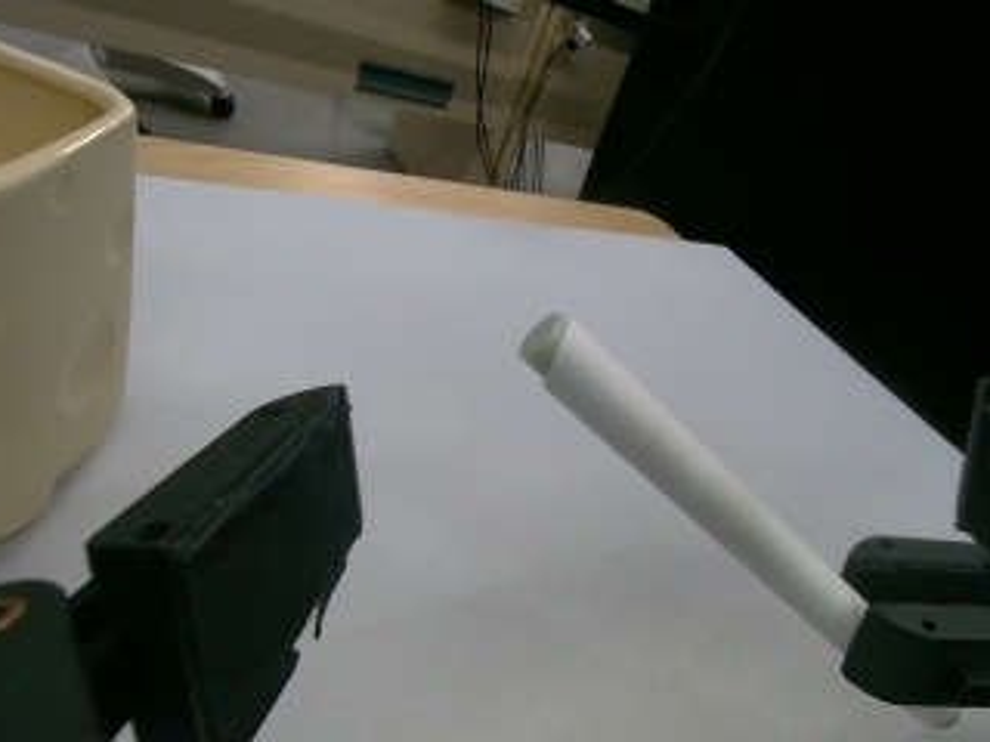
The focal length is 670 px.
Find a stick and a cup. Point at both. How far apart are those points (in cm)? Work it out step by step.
Stick: pixel (660, 443), depth ≈ 12.4 cm
Cup: pixel (17, 279), depth ≈ 13.8 cm
Offset across the image ≈ 13.6 cm
Depth offset = 13.8 - 12.4 = 1.4 cm
Total distance = sqrt(offset across the image^2 + depth offset^2) = sqrt(13.6^2 + 1.4^2) = 13.7 cm
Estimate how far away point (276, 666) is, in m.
0.071
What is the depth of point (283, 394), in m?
0.269
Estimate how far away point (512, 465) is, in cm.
28.9
